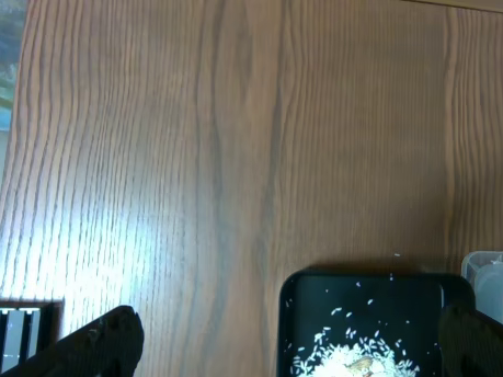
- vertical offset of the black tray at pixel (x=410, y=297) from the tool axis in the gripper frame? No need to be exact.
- The gripper should go 18 cm down.
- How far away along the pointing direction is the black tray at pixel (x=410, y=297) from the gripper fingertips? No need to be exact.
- 22 cm ahead.
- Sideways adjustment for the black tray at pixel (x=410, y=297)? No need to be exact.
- My estimate is 13 cm right.
